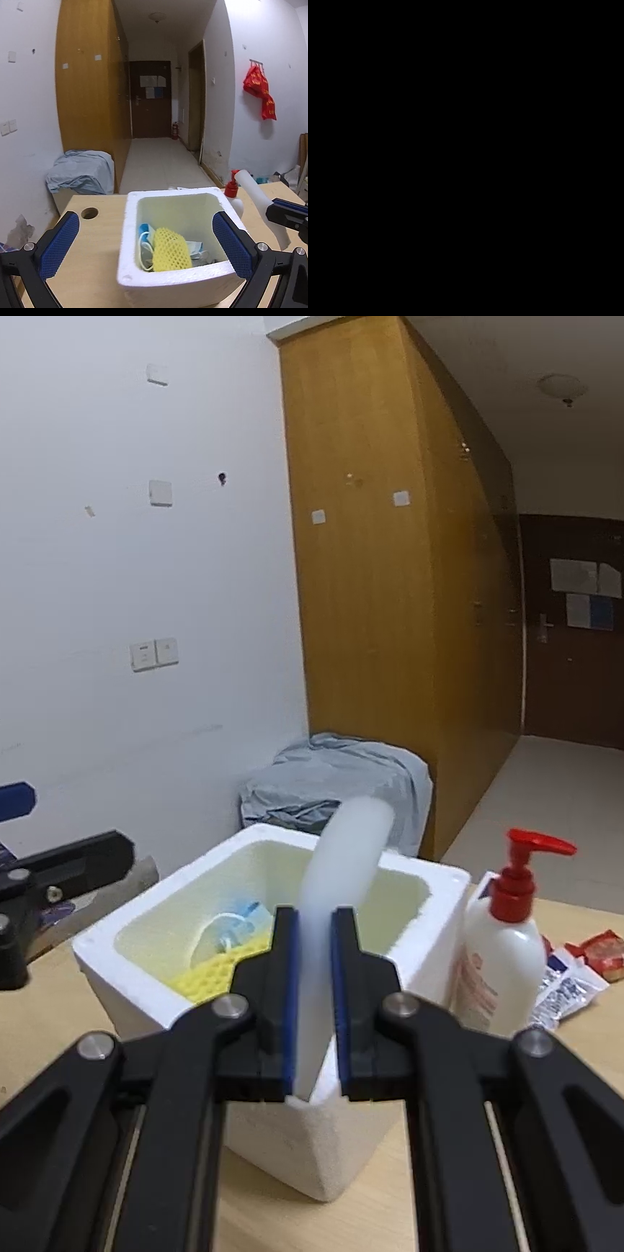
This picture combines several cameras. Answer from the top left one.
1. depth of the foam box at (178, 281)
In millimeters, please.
about 123mm
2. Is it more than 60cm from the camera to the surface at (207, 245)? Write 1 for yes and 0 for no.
0
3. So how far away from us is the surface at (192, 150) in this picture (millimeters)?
about 3198mm
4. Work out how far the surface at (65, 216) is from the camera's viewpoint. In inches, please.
about 4in
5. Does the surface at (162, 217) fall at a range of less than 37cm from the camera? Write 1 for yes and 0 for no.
1
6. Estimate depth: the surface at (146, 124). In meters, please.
about 4.11m
